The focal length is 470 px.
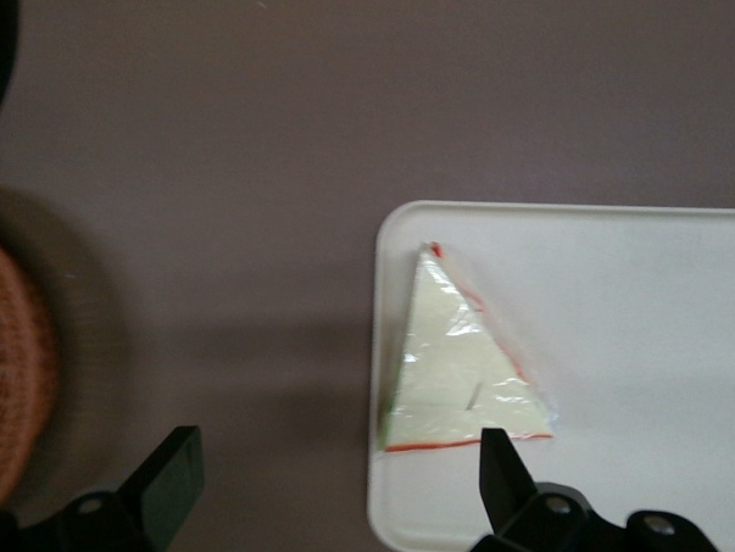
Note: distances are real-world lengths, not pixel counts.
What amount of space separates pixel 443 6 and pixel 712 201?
9.40 inches

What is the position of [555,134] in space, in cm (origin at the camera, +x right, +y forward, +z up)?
(13.6, 33.9, 10.2)

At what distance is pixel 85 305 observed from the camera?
383 millimetres

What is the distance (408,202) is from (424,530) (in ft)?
0.820

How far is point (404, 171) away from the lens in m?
0.352

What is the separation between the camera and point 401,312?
0.352m

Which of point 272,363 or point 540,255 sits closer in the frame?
point 540,255

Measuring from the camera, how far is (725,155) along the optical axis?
0.325 metres

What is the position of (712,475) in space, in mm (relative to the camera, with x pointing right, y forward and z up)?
(250, 333, -145)

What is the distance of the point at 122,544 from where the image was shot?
0.088m

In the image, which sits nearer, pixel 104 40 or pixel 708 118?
pixel 708 118

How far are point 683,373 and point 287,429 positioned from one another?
0.977 feet

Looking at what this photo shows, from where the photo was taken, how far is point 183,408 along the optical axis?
1.241 ft

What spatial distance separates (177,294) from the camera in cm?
37.5

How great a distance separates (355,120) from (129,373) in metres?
0.268

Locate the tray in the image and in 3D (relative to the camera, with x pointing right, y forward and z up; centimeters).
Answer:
(645,347), at (20.2, 33.6, -5.2)

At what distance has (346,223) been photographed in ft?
1.177

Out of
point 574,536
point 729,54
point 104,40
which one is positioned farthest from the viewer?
point 104,40
